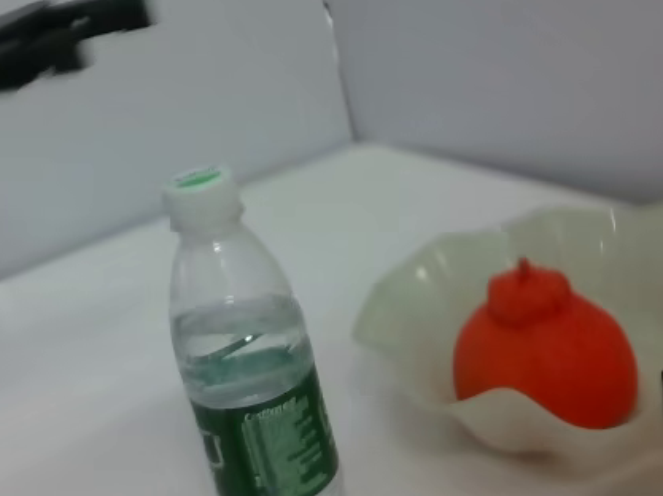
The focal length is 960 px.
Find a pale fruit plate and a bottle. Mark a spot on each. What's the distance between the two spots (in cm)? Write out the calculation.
Pale fruit plate: pixel (635, 259), depth: about 54.9 cm
Bottle: pixel (244, 350), depth: about 40.9 cm
Offset across the image: about 22.8 cm
Depth offset = 54.9 - 40.9 = 14.0 cm
Total distance = sqrt(offset across the image^2 + depth offset^2) = sqrt(22.8^2 + 14.0^2) = 26.8 cm
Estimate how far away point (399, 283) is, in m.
0.550
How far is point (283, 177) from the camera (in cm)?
96.0
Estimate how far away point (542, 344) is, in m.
0.450
